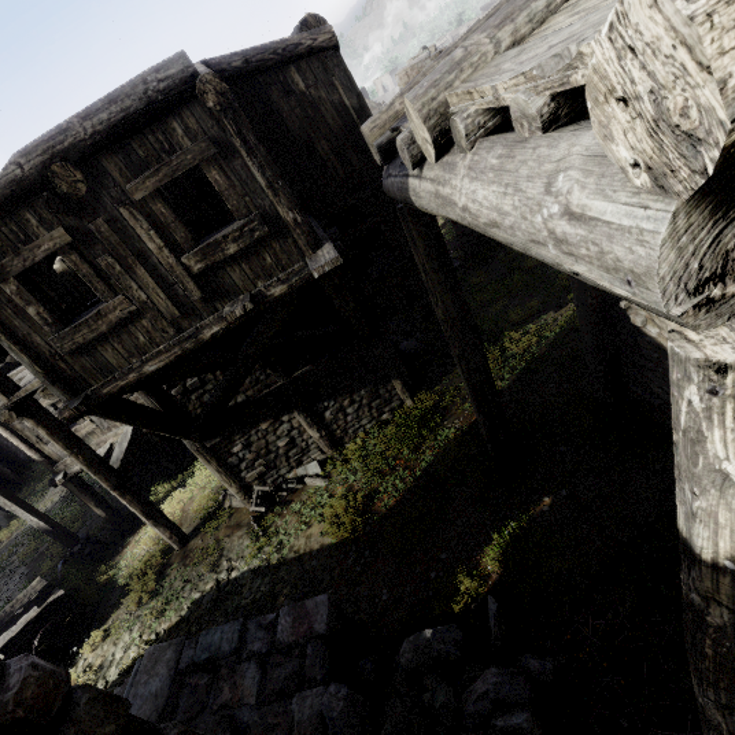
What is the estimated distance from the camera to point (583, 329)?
21.4 feet

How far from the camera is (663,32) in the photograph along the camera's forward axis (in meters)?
0.84

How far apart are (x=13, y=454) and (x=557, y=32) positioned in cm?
3264

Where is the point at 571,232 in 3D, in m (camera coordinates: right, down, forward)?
(0.74, -0.49, 1.56)

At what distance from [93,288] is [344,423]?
20.6ft

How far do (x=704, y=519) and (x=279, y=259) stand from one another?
6.56m

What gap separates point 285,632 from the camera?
249 inches

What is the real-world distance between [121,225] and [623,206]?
22.6 ft

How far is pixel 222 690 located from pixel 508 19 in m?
8.02

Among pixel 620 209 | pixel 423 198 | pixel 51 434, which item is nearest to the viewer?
pixel 620 209

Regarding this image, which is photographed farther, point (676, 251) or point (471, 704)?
point (471, 704)

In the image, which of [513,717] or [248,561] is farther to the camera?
[248,561]

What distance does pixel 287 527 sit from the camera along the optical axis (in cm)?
1003

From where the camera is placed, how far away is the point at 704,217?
1.13 meters

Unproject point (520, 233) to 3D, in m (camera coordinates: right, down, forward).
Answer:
(0.70, -0.61, 1.98)

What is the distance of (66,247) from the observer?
21.1ft

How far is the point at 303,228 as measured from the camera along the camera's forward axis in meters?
6.97

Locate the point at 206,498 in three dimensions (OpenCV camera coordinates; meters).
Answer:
(-4.71, 3.86, 13.08)

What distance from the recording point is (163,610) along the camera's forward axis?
10.1 m

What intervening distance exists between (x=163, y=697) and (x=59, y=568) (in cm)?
1025

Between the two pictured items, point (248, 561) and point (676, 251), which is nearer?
point (676, 251)

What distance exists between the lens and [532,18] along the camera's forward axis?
2.67m

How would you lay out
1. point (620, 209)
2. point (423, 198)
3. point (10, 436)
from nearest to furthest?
1. point (620, 209)
2. point (423, 198)
3. point (10, 436)
